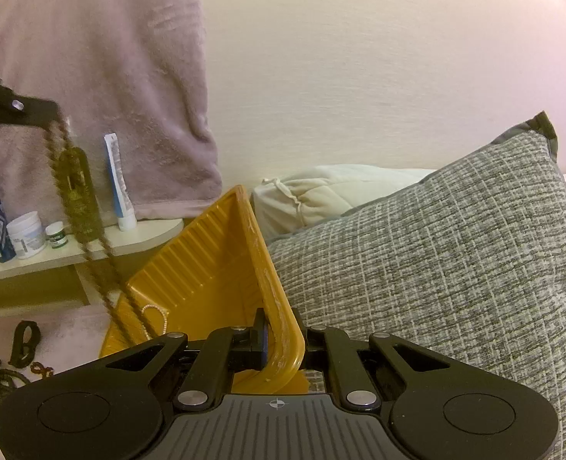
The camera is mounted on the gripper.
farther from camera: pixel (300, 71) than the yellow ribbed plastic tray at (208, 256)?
yes

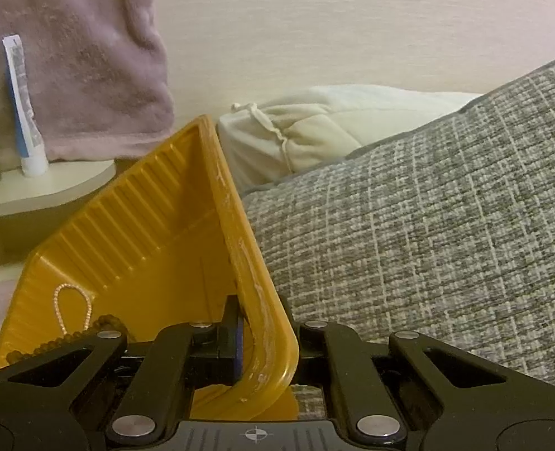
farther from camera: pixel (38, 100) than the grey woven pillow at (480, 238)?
yes

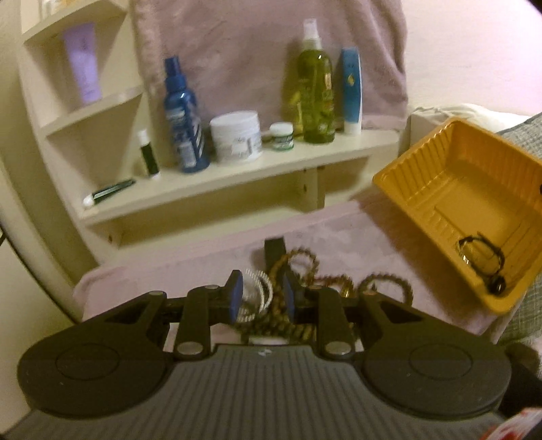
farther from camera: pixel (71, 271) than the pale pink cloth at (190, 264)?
yes

